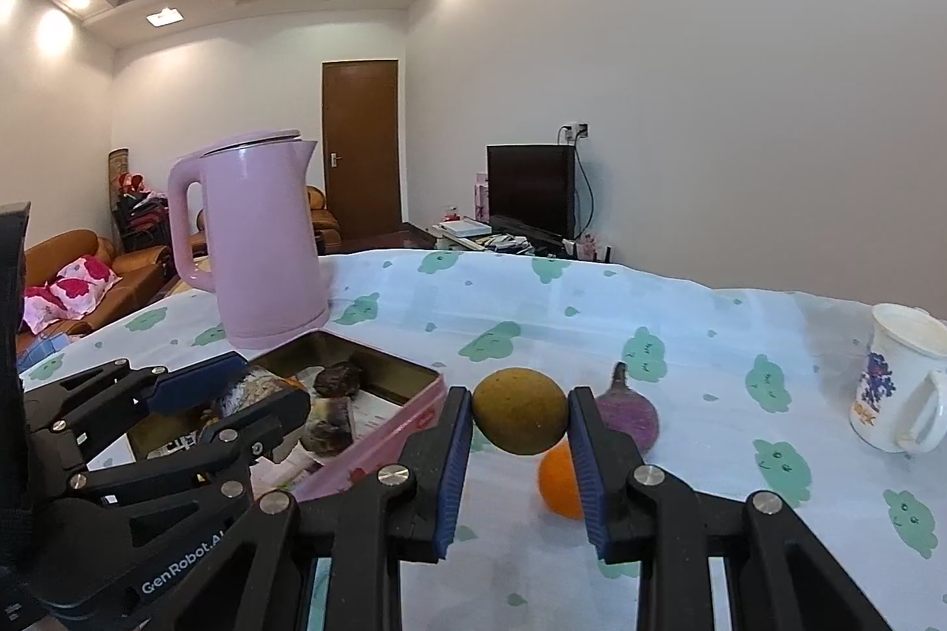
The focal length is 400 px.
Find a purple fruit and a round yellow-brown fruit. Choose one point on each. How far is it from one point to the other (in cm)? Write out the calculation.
Purple fruit: at (626, 409), depth ≈ 22.2 cm
Round yellow-brown fruit: at (520, 409), depth ≈ 11.0 cm
Gap in the image plane ≈ 7.1 cm
Depth gap = 22.2 − 11.0 = 11.2 cm
Total distance = √(gap in the image plane² + depth gap²) = √(7.1² + 11.2²) = 13.3 cm
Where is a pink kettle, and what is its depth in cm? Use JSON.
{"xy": [263, 277], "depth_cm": 35.7}
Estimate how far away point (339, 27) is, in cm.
335.1
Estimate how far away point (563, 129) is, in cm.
186.1
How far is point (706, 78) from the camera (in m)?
1.158
